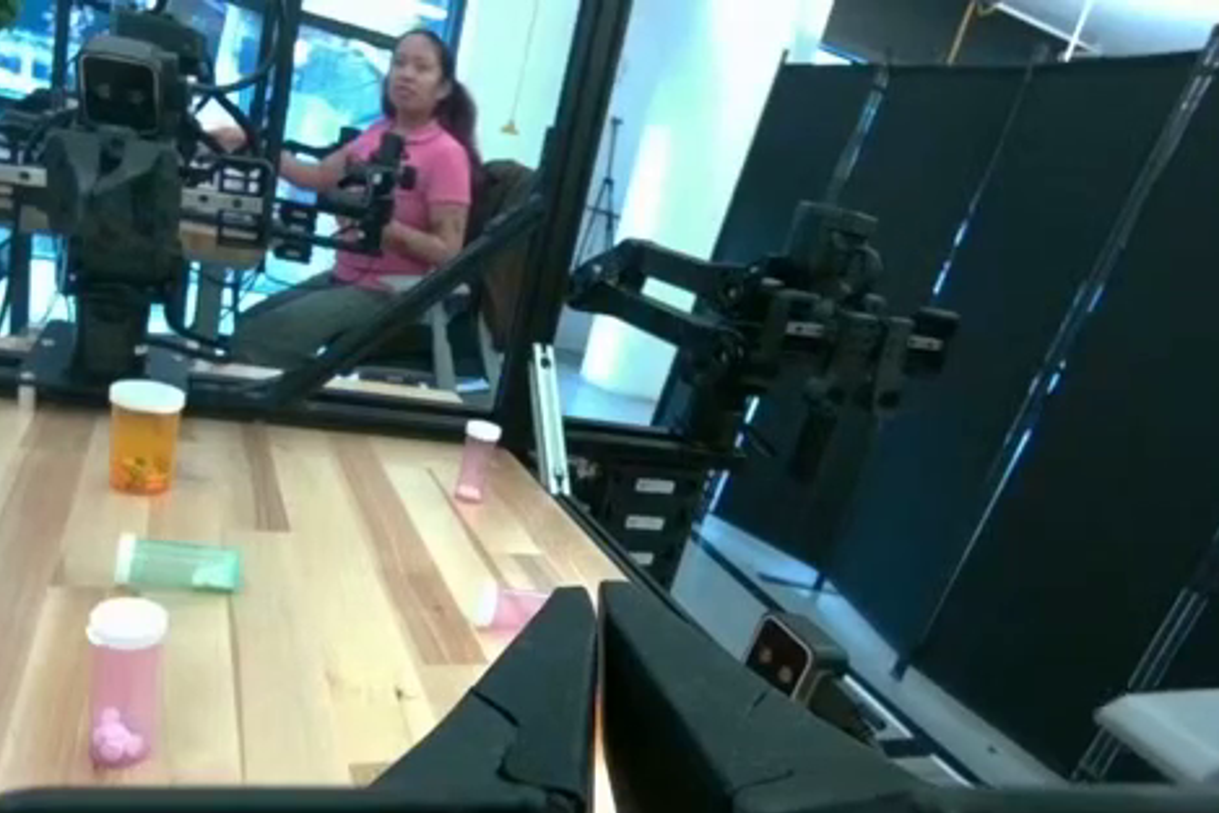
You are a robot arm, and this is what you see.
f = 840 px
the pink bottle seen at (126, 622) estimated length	6.7 cm.
